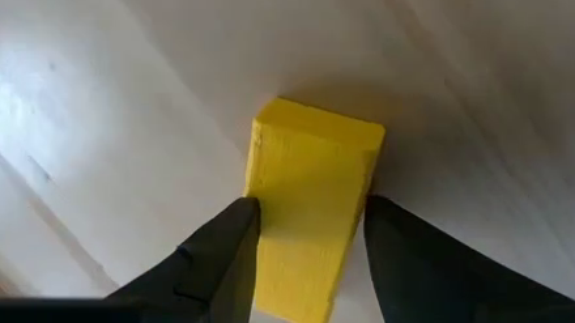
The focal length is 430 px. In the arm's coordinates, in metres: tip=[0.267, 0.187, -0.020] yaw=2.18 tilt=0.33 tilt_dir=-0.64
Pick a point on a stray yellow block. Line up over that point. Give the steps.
Stray yellow block: at (311, 209)
Where the gripper would land: (319, 217)
Offset right in the image ≈ -0.001 m
Offset up in the image ≈ 0.007 m
Image right, in the arm's axes = (cos(yaw), sin(yaw)) = (cos(2.18), sin(2.18)) = (-0.572, 0.820)
Image up, in the arm's axes = (-sin(yaw), cos(yaw)) = (-0.820, -0.572)
Move = offset right × image right + offset up × image up = -0.001 × (-0.572, 0.820) + 0.007 × (-0.820, -0.572) = (-0.005, -0.005) m
Target = tip + move = (0.267, 0.187) + (-0.005, -0.005) = (0.262, 0.182) m
Length of the move = √((-0.005)² + (-0.005)²) = 0.007 m
Lined up to begin with (within 0.02 m)? 0.007 < 0.02, so yes
